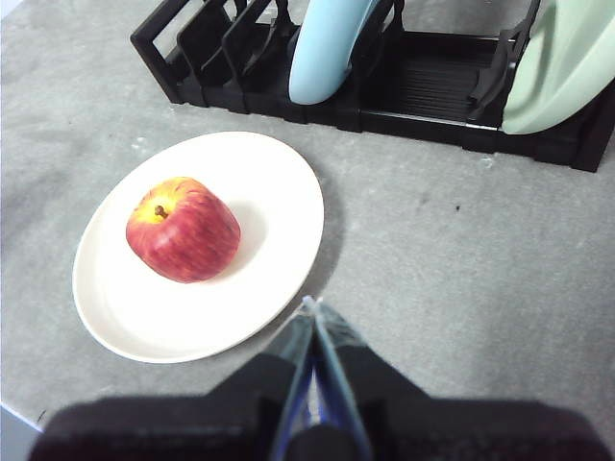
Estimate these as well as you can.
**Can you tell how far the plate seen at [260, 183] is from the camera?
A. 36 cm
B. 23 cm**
A

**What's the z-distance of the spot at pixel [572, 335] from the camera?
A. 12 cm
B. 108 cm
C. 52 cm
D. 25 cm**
D

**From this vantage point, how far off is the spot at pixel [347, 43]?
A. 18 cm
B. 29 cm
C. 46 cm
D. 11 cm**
B

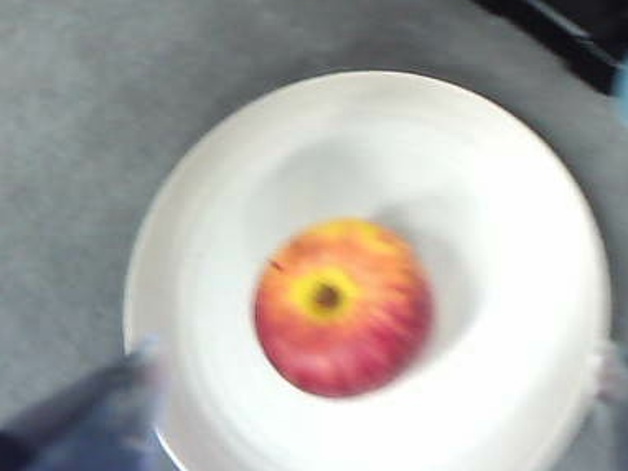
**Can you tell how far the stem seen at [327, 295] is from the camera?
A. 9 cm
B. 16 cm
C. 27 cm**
C

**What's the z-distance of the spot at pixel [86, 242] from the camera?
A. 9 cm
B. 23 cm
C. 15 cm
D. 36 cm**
D

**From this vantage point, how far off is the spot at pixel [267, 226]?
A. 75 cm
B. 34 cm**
B

